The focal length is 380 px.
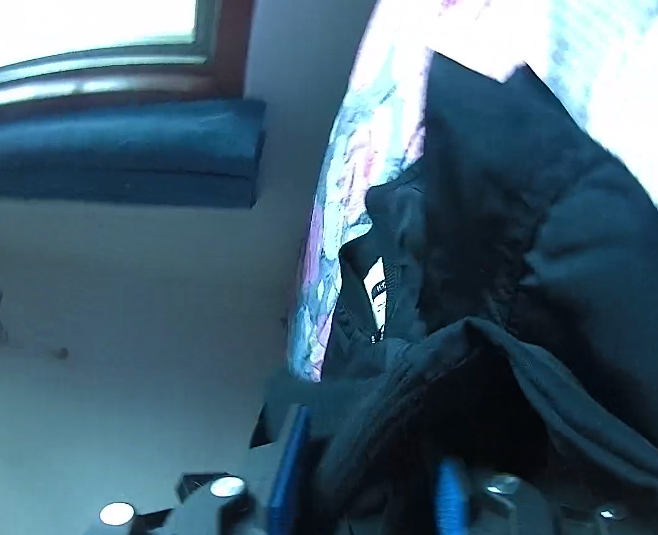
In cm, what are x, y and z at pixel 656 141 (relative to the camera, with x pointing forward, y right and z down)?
(8.3, 9.8, -4.4)

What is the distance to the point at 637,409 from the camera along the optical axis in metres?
0.075

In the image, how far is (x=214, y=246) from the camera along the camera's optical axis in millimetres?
1201

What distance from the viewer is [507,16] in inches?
6.29

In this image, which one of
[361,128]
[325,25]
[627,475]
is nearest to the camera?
[627,475]

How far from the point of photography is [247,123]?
737 millimetres

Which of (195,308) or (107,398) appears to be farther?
(195,308)

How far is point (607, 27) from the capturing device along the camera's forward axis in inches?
3.80

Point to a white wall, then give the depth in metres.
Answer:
[83, 304], 1.251 metres

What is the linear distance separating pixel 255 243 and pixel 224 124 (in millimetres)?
503

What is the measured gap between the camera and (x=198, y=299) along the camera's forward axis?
136.9cm

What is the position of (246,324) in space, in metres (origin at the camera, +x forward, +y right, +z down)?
(1.380, -0.301, 0.203)

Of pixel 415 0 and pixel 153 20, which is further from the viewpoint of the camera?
pixel 153 20

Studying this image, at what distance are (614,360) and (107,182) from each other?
90.1 centimetres

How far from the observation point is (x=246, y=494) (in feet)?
0.246

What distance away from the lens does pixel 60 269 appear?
4.229ft

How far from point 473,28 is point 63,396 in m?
1.483

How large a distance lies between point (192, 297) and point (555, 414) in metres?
1.405
